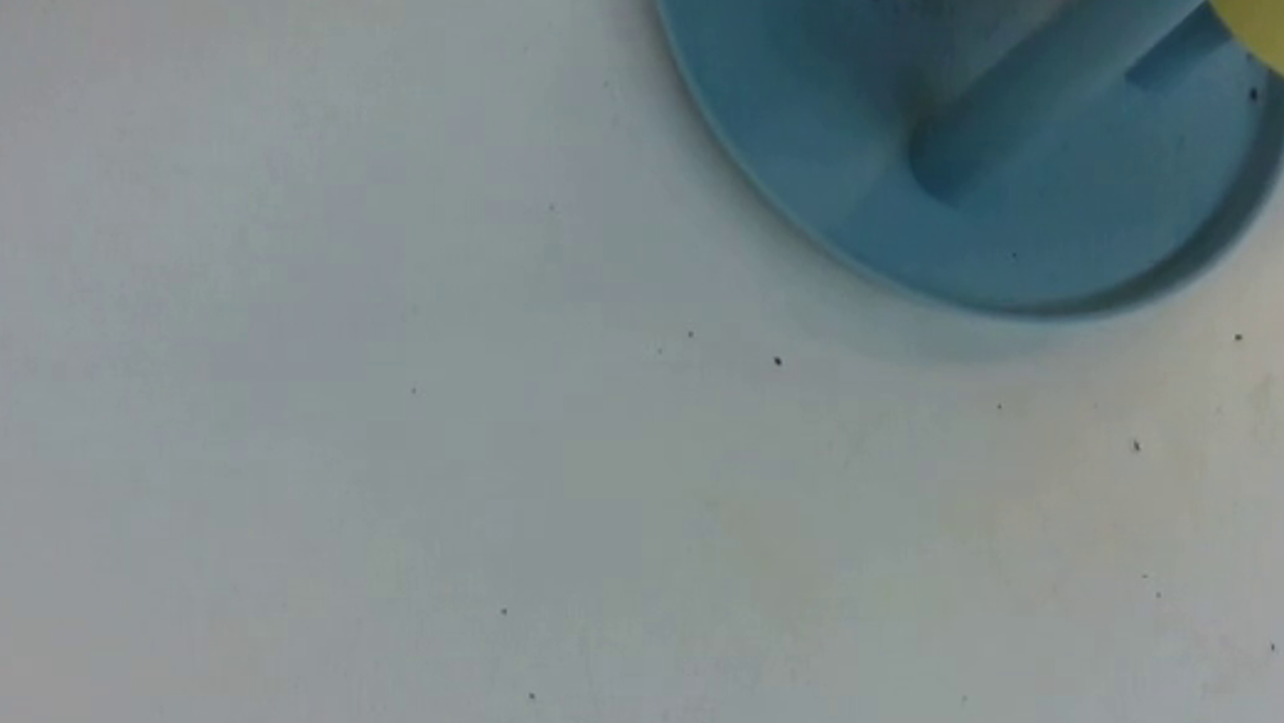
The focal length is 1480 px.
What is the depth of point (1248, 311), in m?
0.417
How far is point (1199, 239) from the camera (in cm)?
41.2
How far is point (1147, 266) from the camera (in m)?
0.405
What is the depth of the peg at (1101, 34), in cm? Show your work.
Physical size ~ 1.9 cm
Endpoints: (1073, 1), (1128, 67)
Apparent size = sqrt((1128 - 1073)**2 + (67 - 1)**2) = 86 px
Depth = focal length * physical size / apparent size = 1480 * 1.9 / 86 = 32.7 cm
